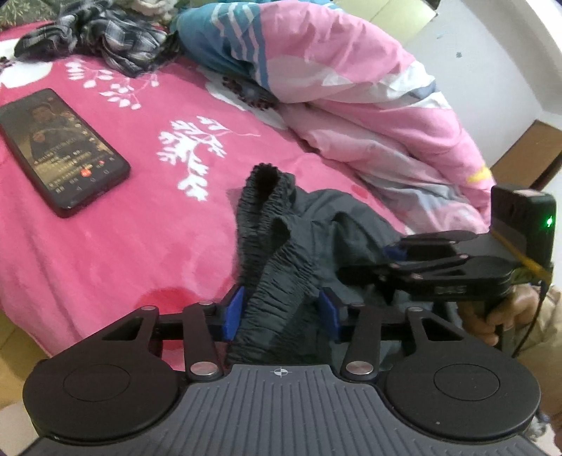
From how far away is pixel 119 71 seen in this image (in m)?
0.26

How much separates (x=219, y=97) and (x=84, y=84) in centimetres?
23.4

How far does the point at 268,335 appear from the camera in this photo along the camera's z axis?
139 mm

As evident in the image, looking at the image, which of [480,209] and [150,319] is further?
[480,209]

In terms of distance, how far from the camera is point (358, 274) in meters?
0.20

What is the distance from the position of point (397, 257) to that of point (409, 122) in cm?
32.1

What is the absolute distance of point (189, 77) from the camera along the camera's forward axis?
0.38 metres

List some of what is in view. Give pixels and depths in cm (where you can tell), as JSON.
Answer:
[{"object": "dark grey garment", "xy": [337, 224]}, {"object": "black phone", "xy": [63, 150], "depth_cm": 14.4}, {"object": "gathered elastic waistband", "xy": [274, 280], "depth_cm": 15.7}, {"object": "bunched pink quilt", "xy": [351, 87], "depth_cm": 38.1}, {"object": "pink bedspread", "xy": [140, 228], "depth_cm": 16.2}, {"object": "plaid garment", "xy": [94, 38]}]

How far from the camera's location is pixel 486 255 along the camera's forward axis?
0.563 ft

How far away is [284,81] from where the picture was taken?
0.40 metres

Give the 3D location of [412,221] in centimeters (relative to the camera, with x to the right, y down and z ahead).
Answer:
(31.4, -2.4, 57.5)

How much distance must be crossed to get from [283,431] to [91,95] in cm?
32.7

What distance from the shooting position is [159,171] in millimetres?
203

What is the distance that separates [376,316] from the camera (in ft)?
0.29

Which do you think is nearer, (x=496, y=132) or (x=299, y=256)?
(x=299, y=256)

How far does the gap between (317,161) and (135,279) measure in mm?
387

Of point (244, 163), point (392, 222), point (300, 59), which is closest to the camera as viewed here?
point (244, 163)

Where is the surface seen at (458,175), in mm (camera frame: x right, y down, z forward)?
(428, -134, 522)
